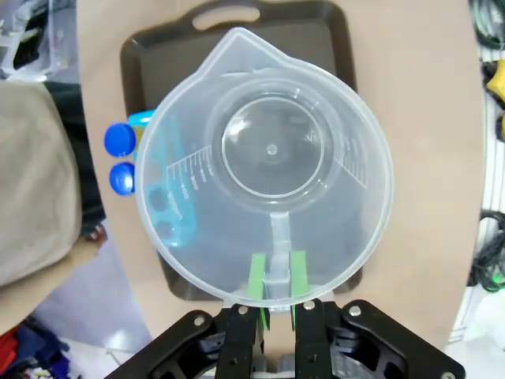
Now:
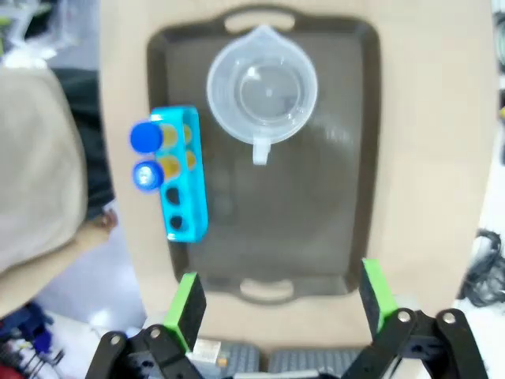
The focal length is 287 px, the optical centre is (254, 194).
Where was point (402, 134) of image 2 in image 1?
[386, 114]
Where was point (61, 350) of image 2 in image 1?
[79, 376]
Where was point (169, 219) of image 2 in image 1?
[154, 224]
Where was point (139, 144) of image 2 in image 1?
[112, 146]
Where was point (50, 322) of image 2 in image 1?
[66, 348]
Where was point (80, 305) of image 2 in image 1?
[92, 328]
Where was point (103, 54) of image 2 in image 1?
[82, 68]
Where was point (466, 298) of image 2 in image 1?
[479, 284]
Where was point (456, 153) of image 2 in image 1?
[446, 128]
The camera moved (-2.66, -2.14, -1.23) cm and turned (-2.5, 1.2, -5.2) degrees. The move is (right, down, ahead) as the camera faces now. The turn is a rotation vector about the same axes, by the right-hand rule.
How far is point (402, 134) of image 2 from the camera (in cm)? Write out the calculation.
Match in image 1: (386, 114)
Lens distortion: too large to triangulate
Estimated depth ≈ 34.4 cm
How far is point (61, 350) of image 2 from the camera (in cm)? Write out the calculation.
Match in image 1: (79, 376)
Lens distortion: too large to triangulate
Estimated depth ≈ 224.5 cm
